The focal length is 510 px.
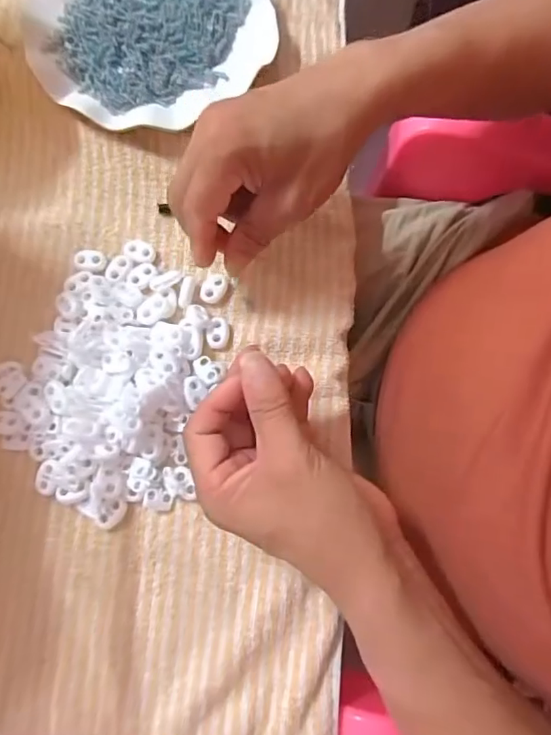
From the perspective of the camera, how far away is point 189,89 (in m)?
0.39

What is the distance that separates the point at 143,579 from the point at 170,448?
0.262 ft

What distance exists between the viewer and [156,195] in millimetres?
376

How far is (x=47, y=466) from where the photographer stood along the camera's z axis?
1.040 feet

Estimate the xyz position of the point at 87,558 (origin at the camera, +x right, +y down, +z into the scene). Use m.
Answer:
(-0.116, 0.118, 0.316)

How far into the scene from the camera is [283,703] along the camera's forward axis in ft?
0.97

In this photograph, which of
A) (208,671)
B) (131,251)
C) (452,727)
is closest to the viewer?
(452,727)

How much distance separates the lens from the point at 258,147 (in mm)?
264

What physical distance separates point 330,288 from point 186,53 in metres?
0.21

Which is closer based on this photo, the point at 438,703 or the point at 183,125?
the point at 438,703

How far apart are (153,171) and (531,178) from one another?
0.996ft

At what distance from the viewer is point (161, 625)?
1.008ft

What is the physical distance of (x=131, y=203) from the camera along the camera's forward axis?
371mm

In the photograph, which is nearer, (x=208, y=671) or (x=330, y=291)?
(x=208, y=671)

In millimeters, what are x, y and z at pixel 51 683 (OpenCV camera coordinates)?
(-129, 181, 294)

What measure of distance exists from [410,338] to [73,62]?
31.7 centimetres

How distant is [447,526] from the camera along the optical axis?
0.930 feet

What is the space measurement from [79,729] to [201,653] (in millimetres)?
78

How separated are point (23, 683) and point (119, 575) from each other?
0.08 m

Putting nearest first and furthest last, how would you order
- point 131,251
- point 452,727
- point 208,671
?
point 452,727, point 208,671, point 131,251

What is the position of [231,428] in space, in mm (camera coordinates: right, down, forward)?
(-26, 36, 296)

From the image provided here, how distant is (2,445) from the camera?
1.073ft

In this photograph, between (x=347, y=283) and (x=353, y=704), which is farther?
(x=347, y=283)
